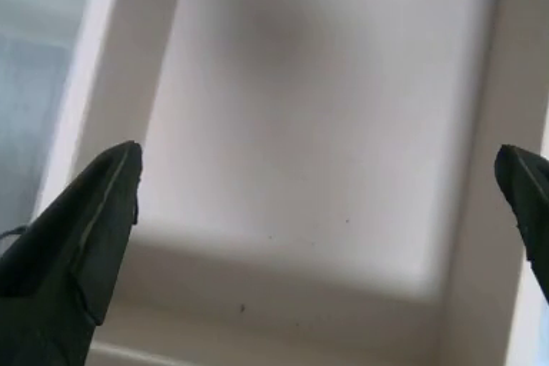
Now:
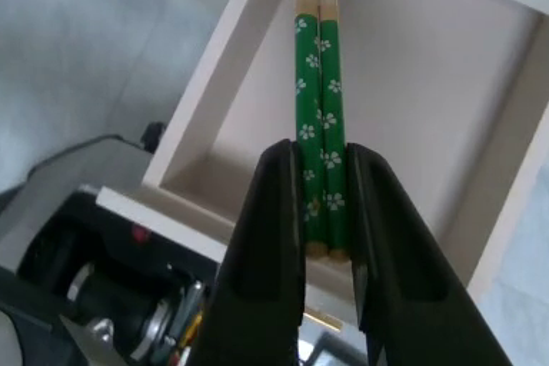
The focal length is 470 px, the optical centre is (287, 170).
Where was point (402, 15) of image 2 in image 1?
[329, 3]
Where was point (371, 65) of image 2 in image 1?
[305, 75]
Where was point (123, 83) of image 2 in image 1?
[32, 154]
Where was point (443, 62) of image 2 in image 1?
[395, 51]
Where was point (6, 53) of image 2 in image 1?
out of view
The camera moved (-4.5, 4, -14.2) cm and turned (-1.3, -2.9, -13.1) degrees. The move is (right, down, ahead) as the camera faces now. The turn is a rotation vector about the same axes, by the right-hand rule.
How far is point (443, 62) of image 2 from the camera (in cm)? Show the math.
Same point in image 1: (395, 51)
Lens distortion: small
With the camera's turn undone = (395, 51) rotated by (1.3, 2.9, 13.1) degrees = (447, 69)
Disparity in y = 69 − 62 = 7 px, too small to triangulate
Depth ≈ 58.7 cm
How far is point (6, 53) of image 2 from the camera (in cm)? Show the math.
Same point in image 1: out of view, so can't triangulate
Depth ≈ 101.7 cm
